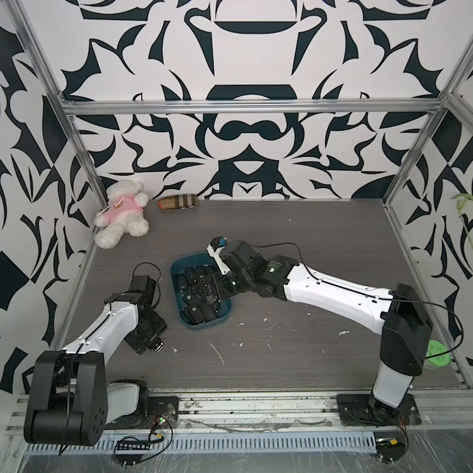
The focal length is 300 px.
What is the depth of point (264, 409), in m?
0.768
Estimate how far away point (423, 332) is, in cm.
49.5
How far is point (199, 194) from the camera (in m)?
1.237
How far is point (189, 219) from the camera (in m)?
1.180
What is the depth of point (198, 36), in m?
0.803
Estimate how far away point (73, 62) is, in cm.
85.0
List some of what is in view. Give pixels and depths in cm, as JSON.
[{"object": "black car key", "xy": [201, 290], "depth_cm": 70.8}, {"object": "black car key", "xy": [182, 282], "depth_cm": 96.2}, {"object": "black car key", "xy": [209, 310], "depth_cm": 90.7}, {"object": "black car key right side", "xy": [219, 293], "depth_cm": 69.9}, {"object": "black car key", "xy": [191, 300], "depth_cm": 93.6}, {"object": "teal plastic storage box", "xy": [181, 262], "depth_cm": 96.7}]
